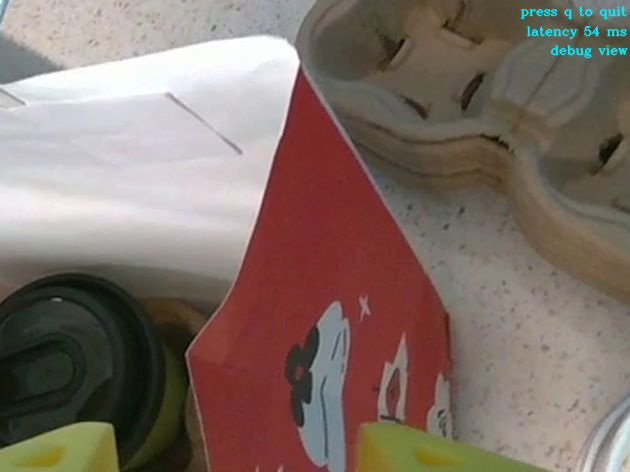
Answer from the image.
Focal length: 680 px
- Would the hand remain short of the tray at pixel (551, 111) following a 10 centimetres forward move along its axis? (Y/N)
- Y
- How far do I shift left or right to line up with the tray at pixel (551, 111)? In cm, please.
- Roughly 13 centimetres to the right.
